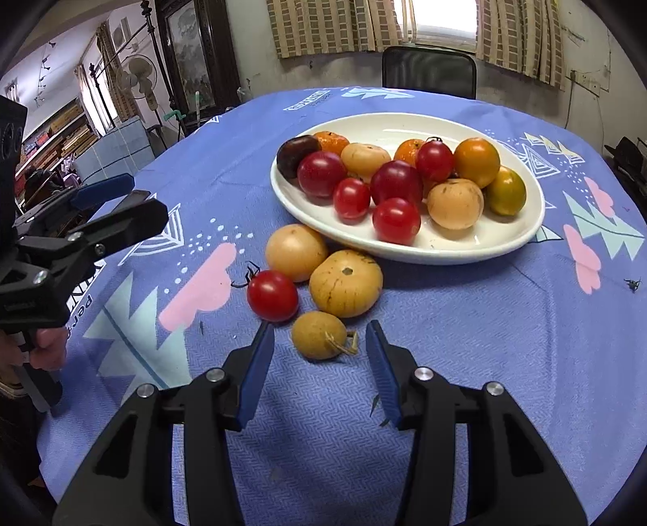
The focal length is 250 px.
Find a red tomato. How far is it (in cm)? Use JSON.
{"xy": [272, 295], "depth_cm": 13.5}
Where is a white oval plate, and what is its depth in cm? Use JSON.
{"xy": [485, 238], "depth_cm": 15.5}
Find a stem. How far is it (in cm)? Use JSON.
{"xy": [341, 348], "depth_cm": 12.1}
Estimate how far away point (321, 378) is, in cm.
12.3
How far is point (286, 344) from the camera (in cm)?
13.9
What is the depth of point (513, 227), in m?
0.151
